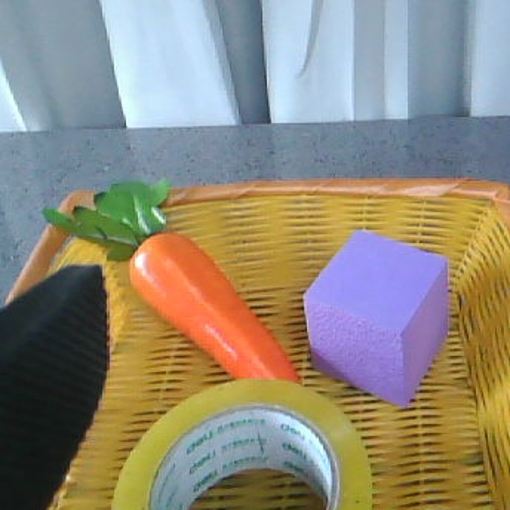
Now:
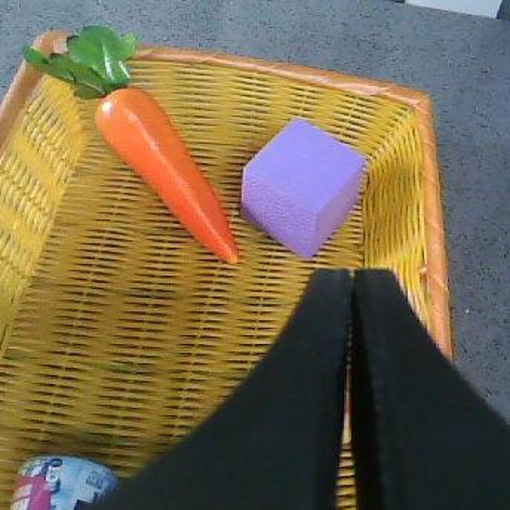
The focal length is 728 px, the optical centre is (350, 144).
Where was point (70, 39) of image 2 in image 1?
[98, 196]
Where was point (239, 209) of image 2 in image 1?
[310, 359]
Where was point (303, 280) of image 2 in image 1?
[405, 435]
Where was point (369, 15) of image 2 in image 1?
[433, 133]
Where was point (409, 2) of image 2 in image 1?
[475, 114]
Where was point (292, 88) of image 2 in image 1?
[349, 205]
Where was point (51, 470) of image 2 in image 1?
out of view
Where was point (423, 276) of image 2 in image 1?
out of view
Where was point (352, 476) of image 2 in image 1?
on the gripper
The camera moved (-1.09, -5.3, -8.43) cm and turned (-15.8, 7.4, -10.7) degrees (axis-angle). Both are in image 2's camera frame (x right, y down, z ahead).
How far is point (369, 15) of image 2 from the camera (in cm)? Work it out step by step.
Same point in image 1: (433, 133)
Lens distortion: small
With the camera's turn undone = (433, 133) rotated by (15.8, -7.4, 10.7) degrees = (360, -65)
Disparity in y = -65 - 15 = -80 px
Pixels from centre = -65 - 144 = -209 px
Depth = (focal length * move down - pixels from centre * move ahead) / disparity = (728 * (-5.3) - (-209) * (-8.43)) / (-80) = (-3858.4 - 1761.87) / (-80) = -5620.27 / (-80) = 70.3 cm
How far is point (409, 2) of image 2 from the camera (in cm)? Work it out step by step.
Same point in image 1: (475, 114)
Lens distortion: small
With the camera's turn undone = (475, 114) rotated by (15.8, -7.4, 10.7) degrees = (406, -76)
Disparity in y = -76 - 2 = -78 px
Pixels from centre = -76 - 144 = -220 px
Depth = (focal length * move down - pixels from centre * move ahead) / disparity = (728 * (-5.3) - (-220) * (-8.43)) / (-78) = (-3858.4 - 1854.6) / (-78) = -5713 / (-78) = 73.2 cm
